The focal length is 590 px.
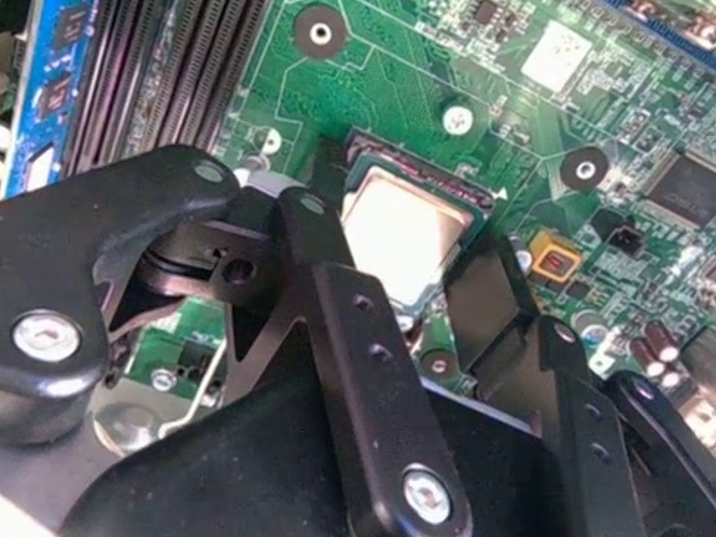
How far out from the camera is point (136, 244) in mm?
88

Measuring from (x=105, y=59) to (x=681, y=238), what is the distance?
0.156 meters

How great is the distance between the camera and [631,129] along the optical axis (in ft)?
0.471

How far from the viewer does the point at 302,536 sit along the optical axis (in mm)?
61

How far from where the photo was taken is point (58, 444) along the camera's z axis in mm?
67

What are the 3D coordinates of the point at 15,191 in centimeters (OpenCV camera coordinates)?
(-7.1, -1.6, 12.0)

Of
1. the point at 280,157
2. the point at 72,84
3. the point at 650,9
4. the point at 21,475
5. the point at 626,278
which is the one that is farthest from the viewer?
the point at 626,278

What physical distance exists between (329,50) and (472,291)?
0.068 m

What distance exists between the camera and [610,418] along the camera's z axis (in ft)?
0.321

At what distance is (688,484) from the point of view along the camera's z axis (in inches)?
4.08

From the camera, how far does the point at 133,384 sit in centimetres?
20.5

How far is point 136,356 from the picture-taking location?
18.4 centimetres

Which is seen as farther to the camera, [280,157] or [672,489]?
[280,157]

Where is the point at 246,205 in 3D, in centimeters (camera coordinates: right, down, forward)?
(-2.1, -1.2, 11.1)

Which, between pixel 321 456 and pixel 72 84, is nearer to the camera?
pixel 321 456

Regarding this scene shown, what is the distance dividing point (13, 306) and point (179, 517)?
0.031 meters

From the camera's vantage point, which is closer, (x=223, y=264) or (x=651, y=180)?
(x=223, y=264)

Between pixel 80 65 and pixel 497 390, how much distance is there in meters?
0.113

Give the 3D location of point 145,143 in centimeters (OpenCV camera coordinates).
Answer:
(-5.2, -3.1, 14.3)

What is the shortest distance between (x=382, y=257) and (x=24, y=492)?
4.24 inches

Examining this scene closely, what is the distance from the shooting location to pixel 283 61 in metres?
0.135

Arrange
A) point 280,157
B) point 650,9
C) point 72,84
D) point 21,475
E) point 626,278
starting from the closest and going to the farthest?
1. point 21,475
2. point 650,9
3. point 72,84
4. point 280,157
5. point 626,278

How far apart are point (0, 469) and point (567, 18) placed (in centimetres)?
13.4
